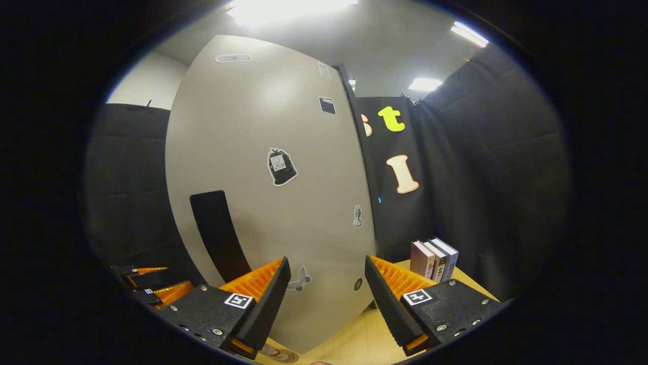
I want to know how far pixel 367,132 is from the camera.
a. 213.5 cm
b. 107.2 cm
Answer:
b
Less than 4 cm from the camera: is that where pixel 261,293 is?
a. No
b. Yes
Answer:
a
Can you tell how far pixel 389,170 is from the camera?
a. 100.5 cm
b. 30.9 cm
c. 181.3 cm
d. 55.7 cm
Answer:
a
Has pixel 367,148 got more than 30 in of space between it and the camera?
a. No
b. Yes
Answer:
a
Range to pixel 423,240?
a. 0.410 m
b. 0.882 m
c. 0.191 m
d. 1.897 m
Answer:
b
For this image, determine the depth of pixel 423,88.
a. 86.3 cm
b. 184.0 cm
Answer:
b
